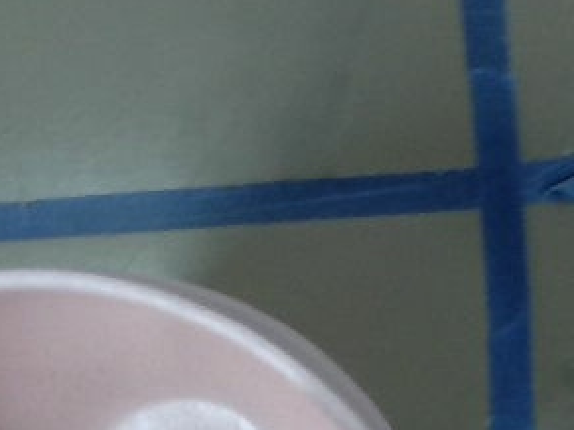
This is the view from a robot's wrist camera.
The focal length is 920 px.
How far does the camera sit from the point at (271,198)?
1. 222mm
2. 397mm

1.

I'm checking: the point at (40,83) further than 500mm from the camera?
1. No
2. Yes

1.

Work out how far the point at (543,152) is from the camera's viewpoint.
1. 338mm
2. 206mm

2.

